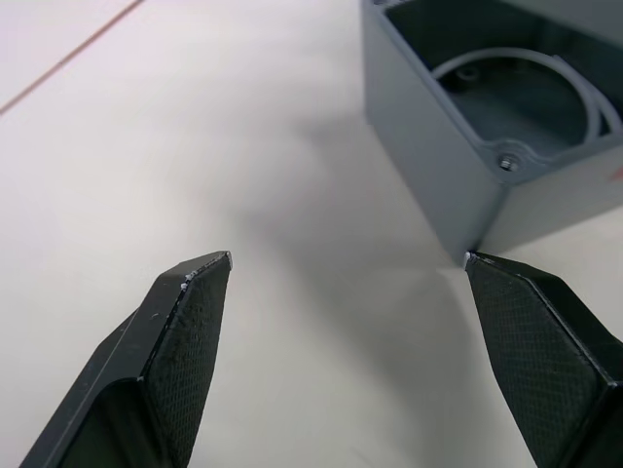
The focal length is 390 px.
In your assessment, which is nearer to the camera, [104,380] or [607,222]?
[104,380]

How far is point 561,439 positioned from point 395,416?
0.04m

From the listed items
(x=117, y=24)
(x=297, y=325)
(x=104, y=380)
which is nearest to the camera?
(x=104, y=380)

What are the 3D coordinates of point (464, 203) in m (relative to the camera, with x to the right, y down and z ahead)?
(0.038, -0.007, 0.096)

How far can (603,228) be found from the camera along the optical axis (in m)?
0.12

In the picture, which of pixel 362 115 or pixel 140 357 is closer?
pixel 140 357

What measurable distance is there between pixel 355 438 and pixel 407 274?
1.90 inches

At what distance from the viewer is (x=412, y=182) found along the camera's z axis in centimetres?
12.5

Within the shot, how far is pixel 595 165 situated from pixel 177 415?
0.319 feet

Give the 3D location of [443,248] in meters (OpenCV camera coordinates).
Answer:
(0.041, 0.005, 0.120)

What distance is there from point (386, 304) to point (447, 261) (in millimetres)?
23

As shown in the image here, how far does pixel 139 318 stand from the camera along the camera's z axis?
0.07 metres

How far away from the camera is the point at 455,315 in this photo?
4.29 inches

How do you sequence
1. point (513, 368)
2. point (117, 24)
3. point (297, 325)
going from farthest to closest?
1. point (117, 24)
2. point (297, 325)
3. point (513, 368)

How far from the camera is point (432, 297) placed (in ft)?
0.37

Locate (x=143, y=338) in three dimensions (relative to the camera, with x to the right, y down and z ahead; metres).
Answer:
(-0.027, 0.017, 0.061)

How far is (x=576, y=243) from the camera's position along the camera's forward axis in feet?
0.38

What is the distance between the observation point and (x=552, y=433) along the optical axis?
6.5cm

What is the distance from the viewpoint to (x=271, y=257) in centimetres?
12.7

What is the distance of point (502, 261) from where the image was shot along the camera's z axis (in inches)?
3.48

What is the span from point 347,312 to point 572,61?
11.3cm

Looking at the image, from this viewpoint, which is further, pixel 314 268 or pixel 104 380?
pixel 314 268
